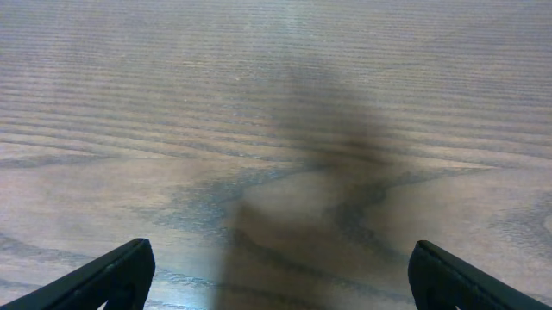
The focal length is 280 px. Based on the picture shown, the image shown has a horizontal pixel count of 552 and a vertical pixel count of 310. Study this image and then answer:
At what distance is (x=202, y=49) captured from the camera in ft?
0.72

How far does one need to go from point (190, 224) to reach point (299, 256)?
6.9 cm

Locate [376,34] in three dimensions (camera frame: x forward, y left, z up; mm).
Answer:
(222, -78, 97)

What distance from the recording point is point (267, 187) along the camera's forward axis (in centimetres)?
17.9

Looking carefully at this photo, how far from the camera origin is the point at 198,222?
0.562 feet

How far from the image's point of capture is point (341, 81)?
0.21 m

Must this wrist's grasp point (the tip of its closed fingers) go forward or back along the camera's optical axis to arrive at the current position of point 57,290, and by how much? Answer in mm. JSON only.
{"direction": "back", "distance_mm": 35}

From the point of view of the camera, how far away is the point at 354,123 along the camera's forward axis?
19.4 cm

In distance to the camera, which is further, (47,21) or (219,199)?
(47,21)

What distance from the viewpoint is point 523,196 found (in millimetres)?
173

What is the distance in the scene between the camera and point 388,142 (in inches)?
7.42

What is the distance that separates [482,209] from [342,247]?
3.57 inches

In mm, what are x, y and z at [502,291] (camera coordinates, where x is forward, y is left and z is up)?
(61, -50, -30)

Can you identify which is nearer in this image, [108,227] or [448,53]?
[108,227]

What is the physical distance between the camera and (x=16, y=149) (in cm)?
19.2

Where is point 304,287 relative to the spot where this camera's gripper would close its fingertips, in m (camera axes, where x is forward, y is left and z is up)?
(0.062, -0.016, -0.041)

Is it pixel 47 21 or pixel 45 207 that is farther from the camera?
pixel 47 21

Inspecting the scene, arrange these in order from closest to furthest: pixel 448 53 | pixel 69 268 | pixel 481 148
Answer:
pixel 69 268 → pixel 481 148 → pixel 448 53

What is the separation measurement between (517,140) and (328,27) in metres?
0.16

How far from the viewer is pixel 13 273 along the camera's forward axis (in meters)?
0.16

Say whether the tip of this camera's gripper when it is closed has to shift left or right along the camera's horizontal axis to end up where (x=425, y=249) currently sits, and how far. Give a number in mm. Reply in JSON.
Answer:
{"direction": "right", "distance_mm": 47}

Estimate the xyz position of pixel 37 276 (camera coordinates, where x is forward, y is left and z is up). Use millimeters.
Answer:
(162, 140, -71)

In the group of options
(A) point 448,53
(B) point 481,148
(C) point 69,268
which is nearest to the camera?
(C) point 69,268

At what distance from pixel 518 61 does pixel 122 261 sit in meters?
0.28

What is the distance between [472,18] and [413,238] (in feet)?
0.62

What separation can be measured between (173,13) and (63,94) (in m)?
0.11

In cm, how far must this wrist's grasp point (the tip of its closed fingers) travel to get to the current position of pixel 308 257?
7.5
